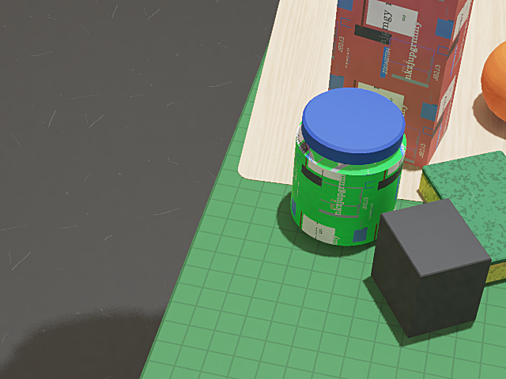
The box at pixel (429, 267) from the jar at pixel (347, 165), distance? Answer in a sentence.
The actual distance between the box at pixel (429, 267) and the jar at pixel (347, 165) is close to 9.8 cm.
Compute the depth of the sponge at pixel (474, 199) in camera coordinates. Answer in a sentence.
Measured from the camera, the sponge at pixel (474, 199) is 84.7 cm away.
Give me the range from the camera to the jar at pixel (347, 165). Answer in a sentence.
The jar at pixel (347, 165) has a depth from the camera of 78.3 cm.
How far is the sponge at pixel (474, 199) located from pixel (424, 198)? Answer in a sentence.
The Euclidean distance from the sponge at pixel (474, 199) to pixel (424, 198) measures 5.0 cm.
